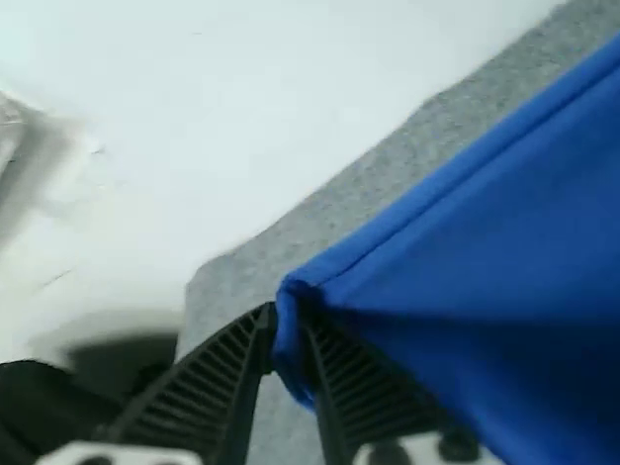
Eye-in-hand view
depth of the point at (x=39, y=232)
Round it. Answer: I'd estimate 20 in.
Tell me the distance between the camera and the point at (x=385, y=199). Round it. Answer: 15 in from the camera.
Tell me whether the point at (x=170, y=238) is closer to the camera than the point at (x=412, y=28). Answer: no
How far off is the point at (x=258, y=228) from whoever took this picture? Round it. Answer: Roughly 20 in.
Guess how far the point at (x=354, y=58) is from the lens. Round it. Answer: I'd say 14 in.
